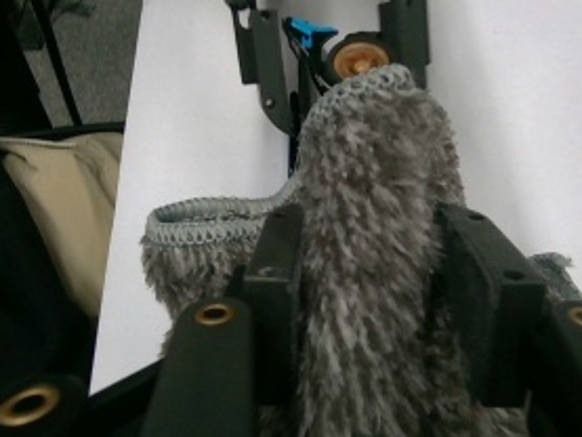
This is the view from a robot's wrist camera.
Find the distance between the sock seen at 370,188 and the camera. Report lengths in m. 0.079
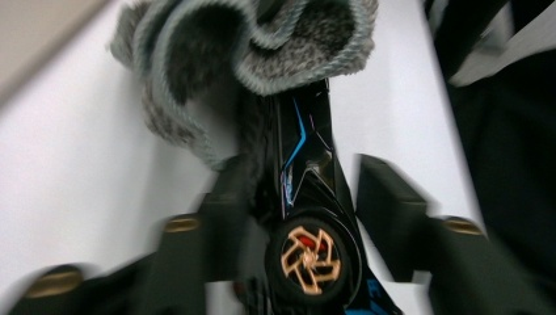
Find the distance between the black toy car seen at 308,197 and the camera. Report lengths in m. 0.084
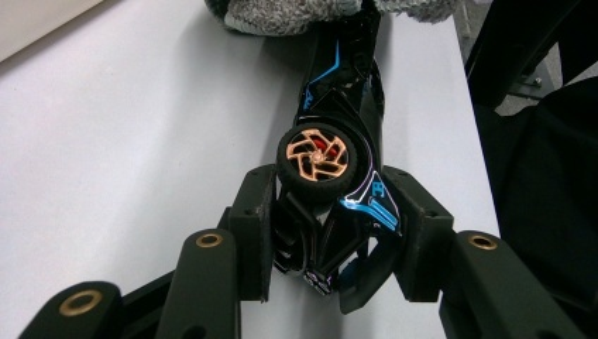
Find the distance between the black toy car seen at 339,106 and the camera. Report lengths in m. 0.102
